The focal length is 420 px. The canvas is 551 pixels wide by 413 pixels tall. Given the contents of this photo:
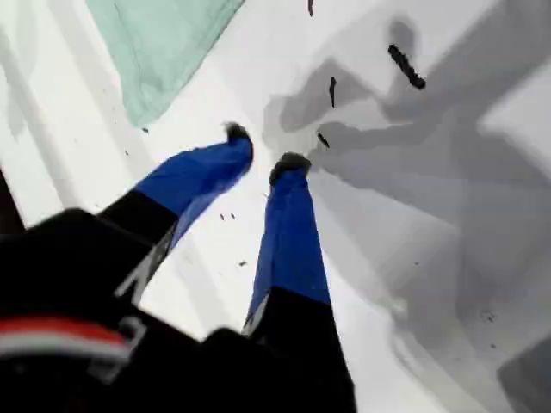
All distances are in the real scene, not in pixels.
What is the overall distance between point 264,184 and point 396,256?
6.2cm

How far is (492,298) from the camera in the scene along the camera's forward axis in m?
0.115

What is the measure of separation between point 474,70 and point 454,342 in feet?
0.257

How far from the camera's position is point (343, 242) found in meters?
0.148

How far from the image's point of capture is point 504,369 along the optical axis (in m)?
0.118

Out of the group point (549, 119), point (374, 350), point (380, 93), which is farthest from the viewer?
point (374, 350)

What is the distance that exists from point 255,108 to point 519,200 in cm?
9.6

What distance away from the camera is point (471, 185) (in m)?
0.109

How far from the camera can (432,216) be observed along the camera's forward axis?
12.0 centimetres

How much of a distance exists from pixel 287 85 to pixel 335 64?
0.022 m

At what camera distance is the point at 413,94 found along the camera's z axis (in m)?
0.113

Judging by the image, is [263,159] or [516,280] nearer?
[516,280]

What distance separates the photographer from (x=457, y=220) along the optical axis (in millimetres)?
115

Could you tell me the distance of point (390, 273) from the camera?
0.137 metres

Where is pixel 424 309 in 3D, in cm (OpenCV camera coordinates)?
(4.7, 3.2, 13.2)

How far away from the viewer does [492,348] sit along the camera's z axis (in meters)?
0.119

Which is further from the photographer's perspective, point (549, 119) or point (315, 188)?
point (315, 188)

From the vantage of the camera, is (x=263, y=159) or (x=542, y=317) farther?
(x=263, y=159)

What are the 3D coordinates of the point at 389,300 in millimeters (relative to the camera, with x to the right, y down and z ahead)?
(39, 31, 141)

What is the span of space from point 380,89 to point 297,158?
4.2cm

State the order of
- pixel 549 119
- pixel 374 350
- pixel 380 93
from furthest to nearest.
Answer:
pixel 374 350
pixel 380 93
pixel 549 119

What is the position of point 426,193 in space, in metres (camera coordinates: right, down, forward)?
(0.043, -0.004, 0.119)
